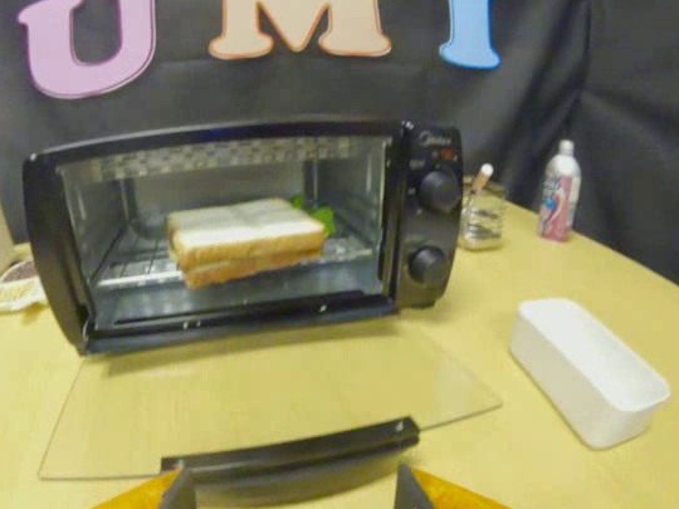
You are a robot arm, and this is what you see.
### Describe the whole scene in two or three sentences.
A black toaster oven sits on a light yellow tabletop with its glass door folded down and a sandwich on the rack inside. To the right are an empty white container, a small glass holder and a pink and white bottle. Behind the table is a dark backdrop with large colorful letters on it.

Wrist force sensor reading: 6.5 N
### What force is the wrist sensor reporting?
6.5 N

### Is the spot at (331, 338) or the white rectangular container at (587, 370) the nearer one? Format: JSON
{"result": "white rectangular container at (587, 370)"}

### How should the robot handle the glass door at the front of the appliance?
Lift it gently by its black handle and avoid pressing down on the glass.

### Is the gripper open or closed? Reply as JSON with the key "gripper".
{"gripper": "open"}

